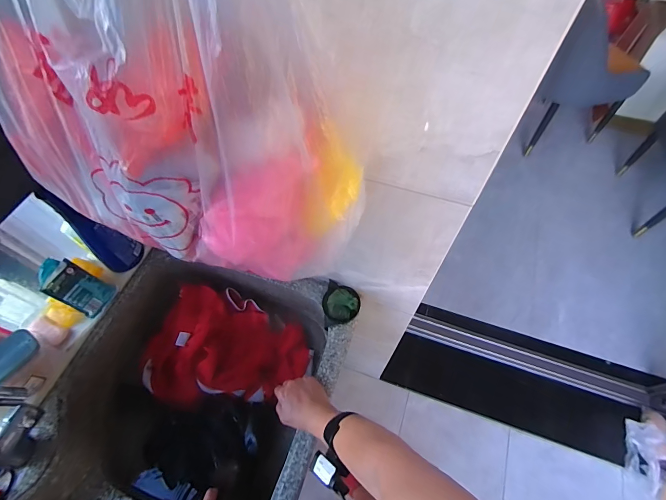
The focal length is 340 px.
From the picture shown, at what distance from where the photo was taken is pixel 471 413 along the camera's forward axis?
4.475 feet

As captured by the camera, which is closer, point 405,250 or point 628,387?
point 405,250

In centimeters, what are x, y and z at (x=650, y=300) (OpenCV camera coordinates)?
(152.5, 24.2, 165.2)

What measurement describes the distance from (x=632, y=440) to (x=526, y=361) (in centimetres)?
42.7

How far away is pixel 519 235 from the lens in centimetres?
187.1

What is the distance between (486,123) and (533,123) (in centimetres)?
196.0

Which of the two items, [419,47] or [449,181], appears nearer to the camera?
[419,47]

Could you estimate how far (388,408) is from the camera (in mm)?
1415

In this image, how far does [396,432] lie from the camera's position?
54.41 inches

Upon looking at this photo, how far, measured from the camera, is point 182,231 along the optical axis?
1.101 feet

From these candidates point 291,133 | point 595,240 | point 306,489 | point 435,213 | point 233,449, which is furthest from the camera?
point 595,240

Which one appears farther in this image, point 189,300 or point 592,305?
point 592,305

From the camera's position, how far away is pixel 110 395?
2.488 feet

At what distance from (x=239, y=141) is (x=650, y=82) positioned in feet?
9.124

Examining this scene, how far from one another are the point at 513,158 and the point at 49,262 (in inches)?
86.76

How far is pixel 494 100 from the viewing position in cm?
31.3

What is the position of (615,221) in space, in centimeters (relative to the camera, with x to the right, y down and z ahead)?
(155.2, -15.6, 189.1)

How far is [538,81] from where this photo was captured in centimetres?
28.9

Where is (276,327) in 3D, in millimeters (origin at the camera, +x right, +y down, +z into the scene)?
(-142, 197, 871)

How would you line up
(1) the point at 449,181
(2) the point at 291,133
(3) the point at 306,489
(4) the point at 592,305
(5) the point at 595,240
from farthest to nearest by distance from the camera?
1. (5) the point at 595,240
2. (4) the point at 592,305
3. (3) the point at 306,489
4. (1) the point at 449,181
5. (2) the point at 291,133

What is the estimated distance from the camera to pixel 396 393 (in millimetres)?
1424

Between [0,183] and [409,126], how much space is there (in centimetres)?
62.8

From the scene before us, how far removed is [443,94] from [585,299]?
1726 millimetres
